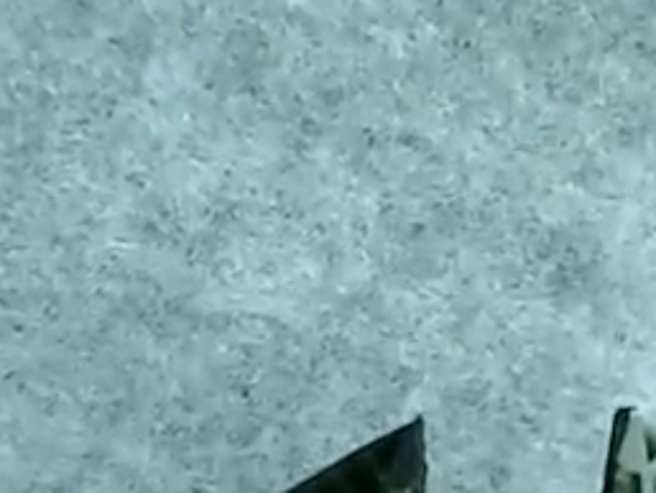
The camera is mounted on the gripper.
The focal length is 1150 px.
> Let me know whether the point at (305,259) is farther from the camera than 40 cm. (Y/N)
N.
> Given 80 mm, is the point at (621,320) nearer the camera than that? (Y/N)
N.
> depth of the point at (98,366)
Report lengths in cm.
16.1 cm from the camera.
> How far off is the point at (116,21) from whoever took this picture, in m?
It's roughly 0.143 m from the lens.
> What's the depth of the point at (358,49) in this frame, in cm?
That's 14.0 cm.
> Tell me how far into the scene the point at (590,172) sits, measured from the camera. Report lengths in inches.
About 5.6 in from the camera.
